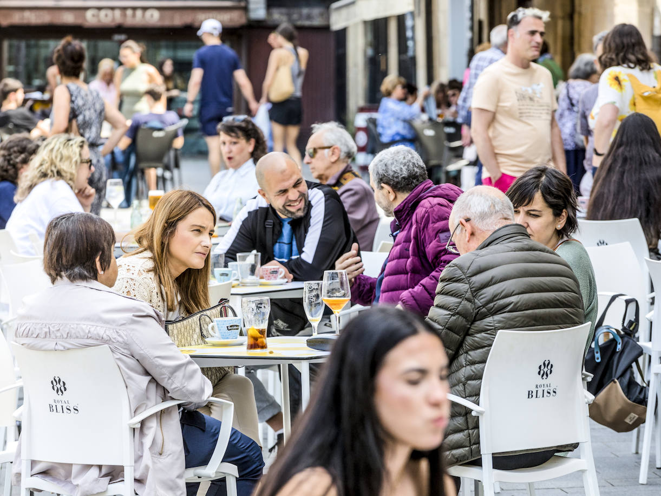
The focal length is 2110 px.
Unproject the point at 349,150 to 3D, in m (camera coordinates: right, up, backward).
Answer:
(0.12, 0.61, -13.18)

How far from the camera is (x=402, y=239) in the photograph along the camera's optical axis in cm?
931

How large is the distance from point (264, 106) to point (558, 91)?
19.6 feet

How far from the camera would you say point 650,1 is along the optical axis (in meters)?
23.6

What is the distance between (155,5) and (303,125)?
483cm

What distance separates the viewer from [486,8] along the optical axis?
30.8 metres

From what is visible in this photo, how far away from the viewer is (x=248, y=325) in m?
7.79

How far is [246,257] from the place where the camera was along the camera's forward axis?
35.2ft

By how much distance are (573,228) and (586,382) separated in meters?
1.18

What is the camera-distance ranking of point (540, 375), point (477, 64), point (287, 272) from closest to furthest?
1. point (540, 375)
2. point (287, 272)
3. point (477, 64)

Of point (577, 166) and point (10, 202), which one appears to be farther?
point (577, 166)

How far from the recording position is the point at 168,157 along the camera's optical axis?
2956 cm

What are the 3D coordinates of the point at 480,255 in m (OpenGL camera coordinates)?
(0.49, -0.02, -6.95)

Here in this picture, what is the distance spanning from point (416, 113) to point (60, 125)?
43.3 feet

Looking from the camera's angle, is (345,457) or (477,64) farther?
(477,64)

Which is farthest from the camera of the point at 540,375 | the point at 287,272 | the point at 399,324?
the point at 287,272

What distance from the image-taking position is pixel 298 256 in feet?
37.0

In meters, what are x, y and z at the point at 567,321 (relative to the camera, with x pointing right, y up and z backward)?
(0.80, -0.25, -7.10)

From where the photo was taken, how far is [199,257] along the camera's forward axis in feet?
26.5

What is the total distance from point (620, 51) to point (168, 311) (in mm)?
7359

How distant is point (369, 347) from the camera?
11.0ft

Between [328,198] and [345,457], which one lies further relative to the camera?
[328,198]

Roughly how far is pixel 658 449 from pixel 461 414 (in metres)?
3.20
